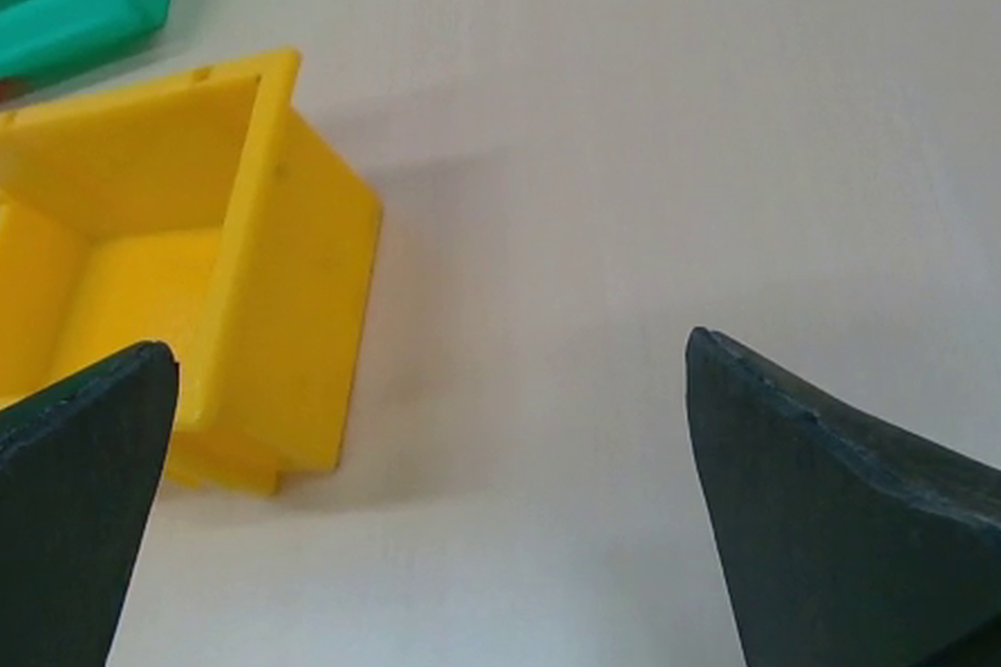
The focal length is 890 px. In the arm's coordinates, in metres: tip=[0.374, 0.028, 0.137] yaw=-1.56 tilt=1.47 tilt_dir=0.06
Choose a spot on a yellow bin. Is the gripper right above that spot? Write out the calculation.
Yellow bin: pixel (173, 209)
Going straight down, the gripper lands at: (627, 534)
Gap right in the picture ≈ -0.160 m
Gap up in the picture ≈ 0.139 m
Picture right, in the arm's axes = (cos(yaw), sin(yaw)) = (cos(-1.56), sin(-1.56)) = (0.011, -1.000)
Picture up, in the arm's axes = (-sin(yaw), cos(yaw)) = (1.000, 0.011)
Move = gap right × picture right + gap up × picture up = -0.160 × (0.011, -1.000) + 0.139 × (1.000, 0.011) = (0.137, 0.162) m
Goal = tip + move = (0.374, 0.028) + (0.137, 0.162) = (0.511, 0.190) m
Distance to move = √(0.137² + 0.162²) = 0.212 m
Lined up (within 0.02 m)? 0.212 ≥ 0.02, so no
